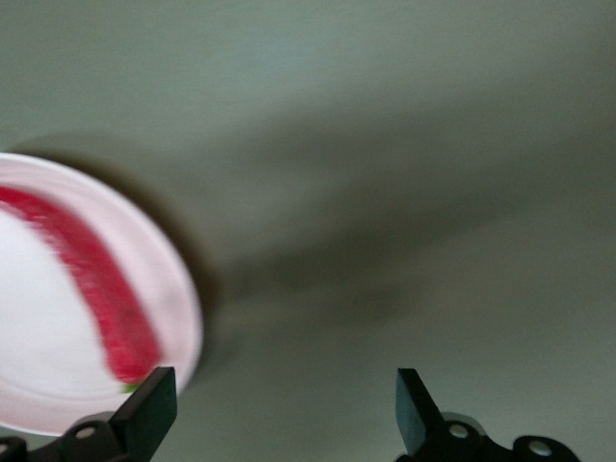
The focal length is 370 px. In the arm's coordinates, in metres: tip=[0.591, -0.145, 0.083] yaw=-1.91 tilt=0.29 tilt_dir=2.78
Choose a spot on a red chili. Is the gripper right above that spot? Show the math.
Red chili: pixel (106, 289)
Where the gripper would land: (296, 278)
Offset right in the picture ≈ -0.114 m
Offset up in the picture ≈ 0.007 m, ignoring height (the point only appears below the landing spot because of the viewpoint)
Picture right, in the arm's axes = (cos(yaw), sin(yaw)) = (cos(-1.91), sin(-1.91)) = (-0.333, -0.943)
Picture up, in the arm's axes = (-sin(yaw), cos(yaw)) = (0.943, -0.333)
Move = offset right × picture right + offset up × picture up = -0.114 × (-0.333, -0.943) + 0.007 × (0.943, -0.333) = (0.045, 0.105) m
Target = tip + move = (0.591, -0.145) + (0.045, 0.105) = (0.636, -0.040) m
Length of the move = √(0.045² + 0.105²) = 0.114 m
Lined up (within 0.02 m)? 0.114 ≥ 0.02, so no
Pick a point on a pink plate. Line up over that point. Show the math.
Pink plate: pixel (38, 318)
Where the gripper would land: (296, 278)
Offset right in the picture ≈ -0.177 m
Offset up in the picture ≈ -0.025 m
Picture right, in the arm's axes = (cos(yaw), sin(yaw)) = (cos(-1.91), sin(-1.91)) = (-0.333, -0.943)
Picture up, in the arm's axes = (-sin(yaw), cos(yaw)) = (0.943, -0.333)
Move = offset right × picture right + offset up × picture up = -0.177 × (-0.333, -0.943) + (-0.025) × (0.943, -0.333) = (0.035, 0.175) m
Target = tip + move = (0.591, -0.145) + (0.035, 0.175) = (0.626, 0.030) m
Length of the move = √(0.035² + 0.175²) = 0.178 m
Already lined up (within 0.02 m)? 0.178 ≥ 0.02, so no
